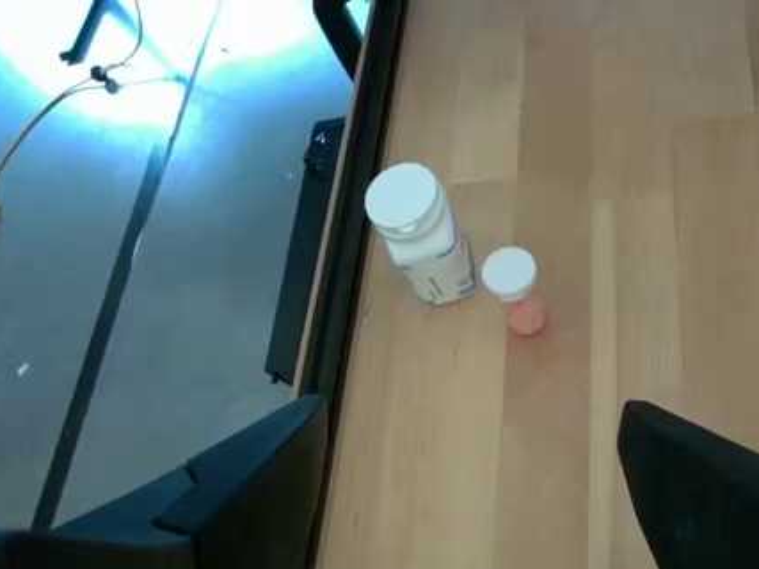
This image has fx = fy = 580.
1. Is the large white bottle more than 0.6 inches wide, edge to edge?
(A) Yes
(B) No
(A) Yes
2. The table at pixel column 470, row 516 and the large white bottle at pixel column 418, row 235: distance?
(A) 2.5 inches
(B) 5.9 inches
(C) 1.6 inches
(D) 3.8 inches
(B) 5.9 inches
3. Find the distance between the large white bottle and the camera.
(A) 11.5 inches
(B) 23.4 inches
(A) 11.5 inches
